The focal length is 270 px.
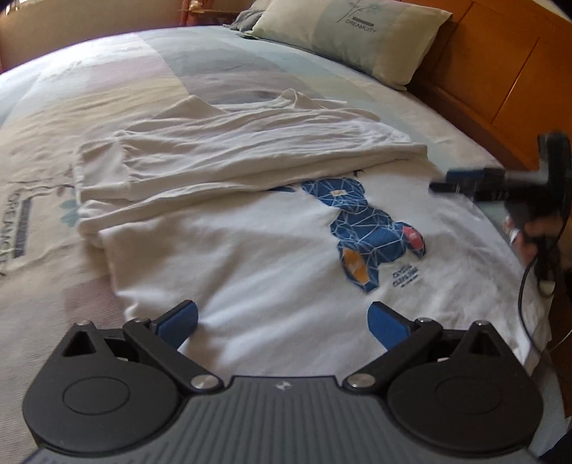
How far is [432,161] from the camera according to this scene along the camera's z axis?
373 millimetres

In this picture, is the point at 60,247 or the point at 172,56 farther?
the point at 172,56

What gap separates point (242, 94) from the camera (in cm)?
36.1

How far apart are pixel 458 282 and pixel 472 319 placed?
41mm

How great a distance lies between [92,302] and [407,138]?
1.473 feet

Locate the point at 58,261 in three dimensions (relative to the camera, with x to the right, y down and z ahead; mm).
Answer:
(-168, 15, 146)

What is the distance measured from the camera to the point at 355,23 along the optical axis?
594 mm

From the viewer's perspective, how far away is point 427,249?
233 mm

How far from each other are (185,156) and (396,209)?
0.220m

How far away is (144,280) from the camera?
0.152 metres

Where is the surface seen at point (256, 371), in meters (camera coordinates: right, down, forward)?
(-0.015, 0.073, 0.135)

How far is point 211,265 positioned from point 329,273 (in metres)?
0.082

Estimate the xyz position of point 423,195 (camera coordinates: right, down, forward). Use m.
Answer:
(0.172, -0.057, 0.294)

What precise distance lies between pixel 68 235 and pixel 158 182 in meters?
0.089

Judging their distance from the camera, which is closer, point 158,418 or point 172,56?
point 158,418

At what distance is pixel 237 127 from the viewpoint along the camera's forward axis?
29.0 cm

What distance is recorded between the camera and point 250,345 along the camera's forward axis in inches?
5.69

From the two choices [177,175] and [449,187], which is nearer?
[177,175]

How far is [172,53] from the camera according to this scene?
49.8 cm

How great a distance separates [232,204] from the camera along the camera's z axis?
210mm

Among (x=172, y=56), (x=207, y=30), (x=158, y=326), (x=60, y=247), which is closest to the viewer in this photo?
(x=158, y=326)

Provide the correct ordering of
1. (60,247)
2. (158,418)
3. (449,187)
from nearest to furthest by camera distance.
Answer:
(158,418)
(60,247)
(449,187)

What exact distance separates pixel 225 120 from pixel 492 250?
1.226ft
